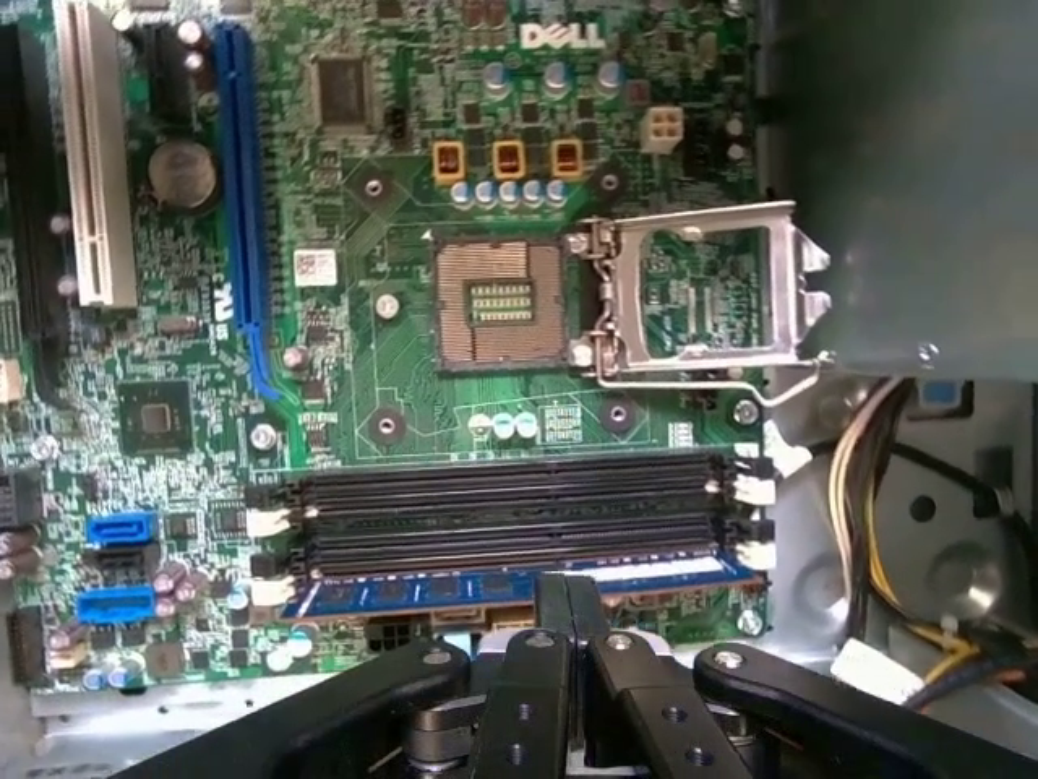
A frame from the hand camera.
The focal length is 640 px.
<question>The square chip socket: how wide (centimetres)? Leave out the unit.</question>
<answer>4.0</answer>
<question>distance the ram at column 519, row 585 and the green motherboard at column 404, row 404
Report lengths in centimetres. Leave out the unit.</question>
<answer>6.7</answer>
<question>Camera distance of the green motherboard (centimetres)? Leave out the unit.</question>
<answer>20.5</answer>
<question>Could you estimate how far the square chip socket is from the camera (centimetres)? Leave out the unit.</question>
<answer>20.4</answer>
